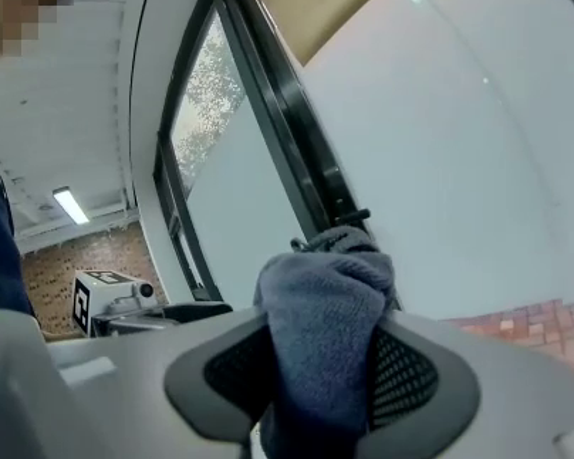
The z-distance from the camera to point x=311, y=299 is 8.8 centimeters.
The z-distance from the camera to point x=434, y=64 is 28.9 centimeters.
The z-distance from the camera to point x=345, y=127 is 50.3 centimeters.
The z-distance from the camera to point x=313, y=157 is 59.7 centimeters.
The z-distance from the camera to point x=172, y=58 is 123.5 centimeters.
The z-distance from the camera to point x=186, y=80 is 125.0 centimeters.
